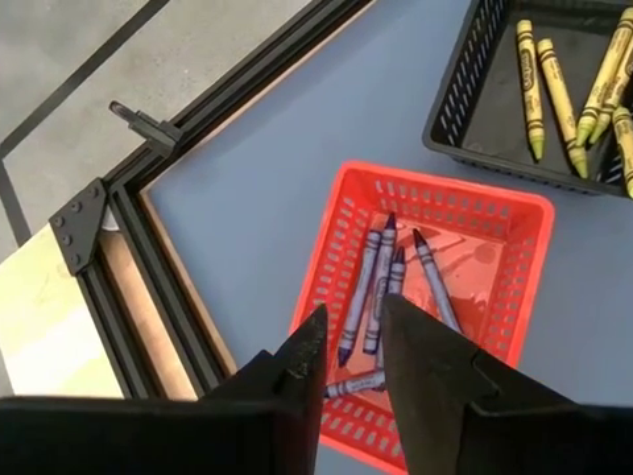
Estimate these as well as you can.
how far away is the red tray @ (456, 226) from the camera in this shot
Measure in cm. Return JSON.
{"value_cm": 26.9}
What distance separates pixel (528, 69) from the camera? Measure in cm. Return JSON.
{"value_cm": 27.1}
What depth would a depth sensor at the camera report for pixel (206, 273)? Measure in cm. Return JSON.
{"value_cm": 32.5}
